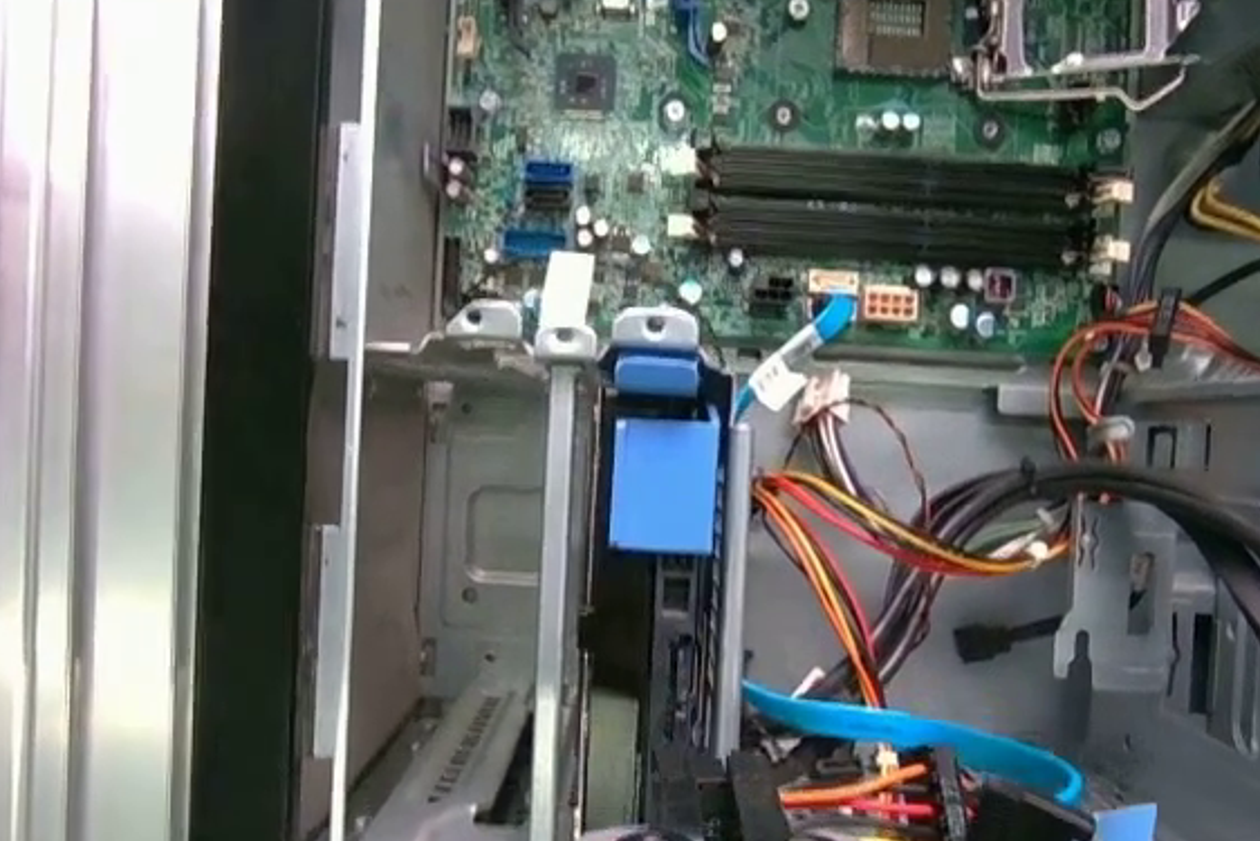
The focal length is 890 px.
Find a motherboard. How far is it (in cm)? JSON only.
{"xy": [711, 90], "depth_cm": 31.7}
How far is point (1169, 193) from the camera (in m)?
0.32
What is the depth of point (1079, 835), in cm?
12.9
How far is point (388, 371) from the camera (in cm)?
25.1
